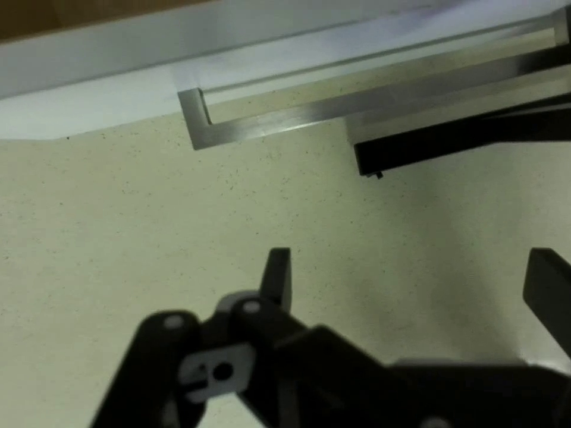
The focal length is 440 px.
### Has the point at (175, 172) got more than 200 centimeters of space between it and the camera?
No

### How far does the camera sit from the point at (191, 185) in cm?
93.6 centimeters

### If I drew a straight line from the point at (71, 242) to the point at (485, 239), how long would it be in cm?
90.6 centimeters

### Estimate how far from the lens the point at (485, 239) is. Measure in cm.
98.1 centimeters

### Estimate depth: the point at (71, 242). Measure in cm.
94.6 centimeters

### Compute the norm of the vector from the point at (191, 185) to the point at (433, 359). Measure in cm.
69.6 centimeters

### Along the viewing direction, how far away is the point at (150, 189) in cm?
93.5 centimeters

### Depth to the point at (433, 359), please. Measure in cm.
102.8 centimeters

